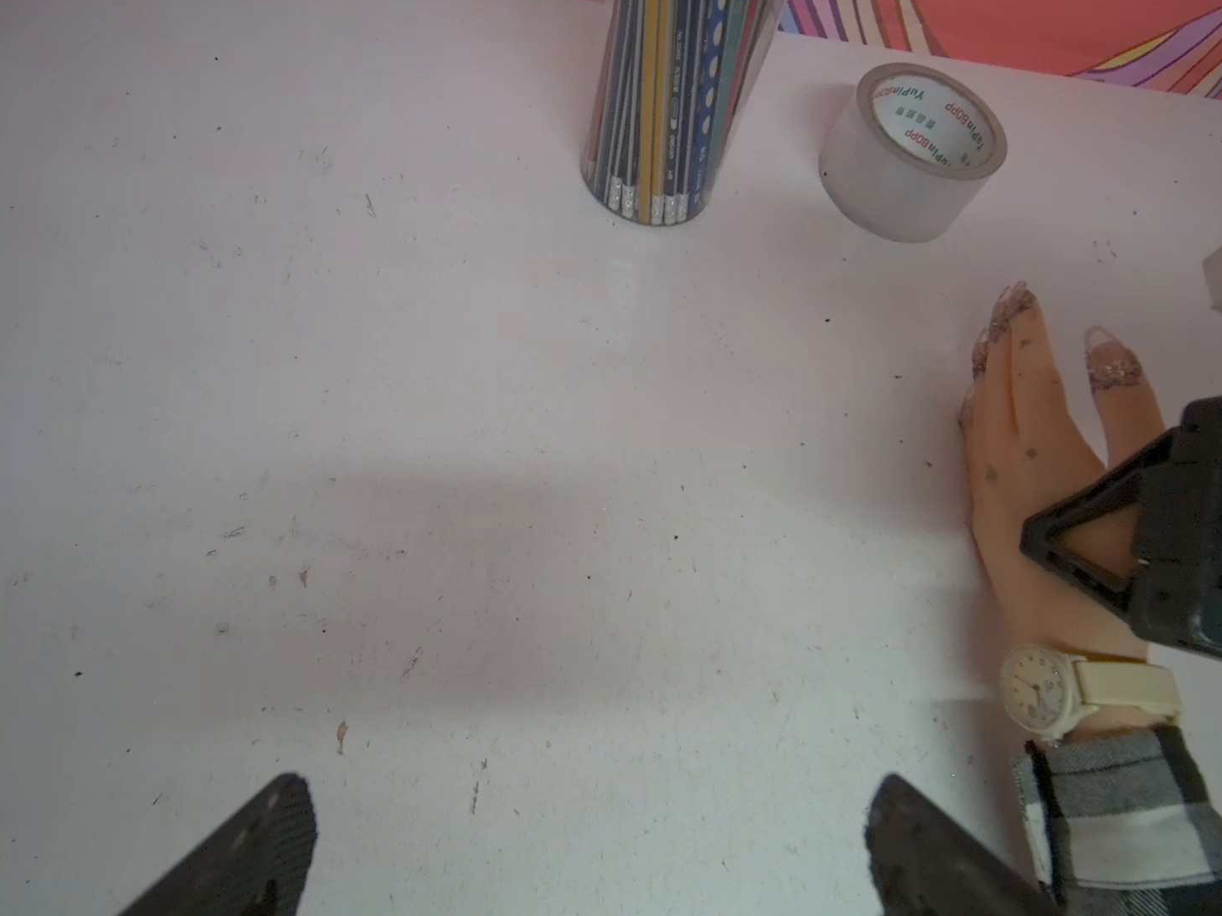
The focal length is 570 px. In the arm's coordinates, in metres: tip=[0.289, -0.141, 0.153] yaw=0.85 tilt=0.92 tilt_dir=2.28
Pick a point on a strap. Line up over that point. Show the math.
Strap: pixel (1116, 682)
Spot straight below the gripper: (515, 788)
Gap right in the picture ≈ 0.210 m
Gap up in the picture ≈ 0.032 m
Picture right, in the arm's axes = (cos(yaw), sin(yaw)) = (cos(0.85), sin(0.85)) = (0.660, 0.751)
Picture up, in the arm's axes = (-sin(yaw), cos(yaw)) = (-0.751, 0.660)
Move = gap right · picture right + gap up · picture up = 0.210 · (0.660, 0.751) + 0.032 · (-0.751, 0.660) = (0.115, 0.179) m
Target = tip + move = (0.289, -0.141) + (0.115, 0.179) = (0.404, 0.038) m
Distance to move = √(0.115² + 0.179²) = 0.213 m
Lined up before the move (within 0.02 m)? 0.213 ≥ 0.02, so no
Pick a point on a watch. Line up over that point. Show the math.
Watch: pixel (1060, 686)
Spot straight below the gripper: (515, 788)
Gap right in the picture ≈ 0.198 m
Gap up in the picture ≈ 0.032 m
Picture right, in the arm's axes = (cos(yaw), sin(yaw)) = (cos(0.85), sin(0.85)) = (0.660, 0.751)
Picture up, in the arm's axes = (-sin(yaw), cos(yaw)) = (-0.751, 0.660)
Move = gap right · picture right + gap up · picture up = 0.198 · (0.660, 0.751) + 0.032 · (-0.751, 0.660) = (0.107, 0.170) m
Target = tip + move = (0.289, -0.141) + (0.107, 0.170) = (0.396, 0.029) m
Distance to move = √(0.107² + 0.170²) = 0.201 m
Lined up before the move (within 0.02 m)? 0.201 ≥ 0.02, so no
